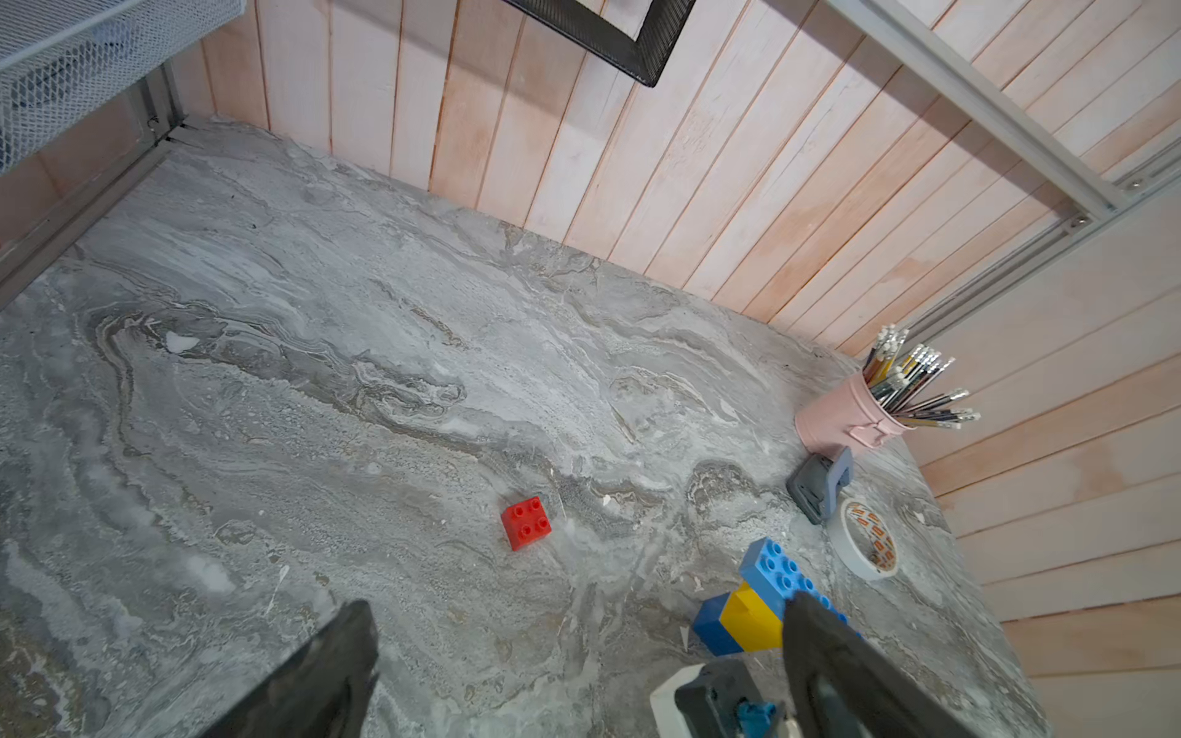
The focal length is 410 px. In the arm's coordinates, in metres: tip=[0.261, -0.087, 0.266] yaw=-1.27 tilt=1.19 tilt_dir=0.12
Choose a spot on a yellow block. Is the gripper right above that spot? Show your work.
Yellow block: at (748, 618)
Where the gripper would land: (426, 695)
Error right in the image ≈ 0.225 m
Error up in the image ≈ 0.047 m
Image right, in the arm's axes = (cos(yaw), sin(yaw)) = (cos(-1.27), sin(-1.27)) = (0.296, -0.955)
Image up, in the arm's axes = (-sin(yaw), cos(yaw)) = (0.955, 0.296)
Move = error right * image right + error up * image up = 0.225 * (0.296, -0.955) + 0.047 * (0.955, 0.296) = (0.111, -0.201) m
Target = tip + move = (0.261, -0.087) + (0.111, -0.201) = (0.372, -0.288) m
Distance to move = sqrt(0.111^2 + (-0.201)^2) = 0.230 m
Lined up (within 0.02 m)? 0.230 >= 0.02, so no
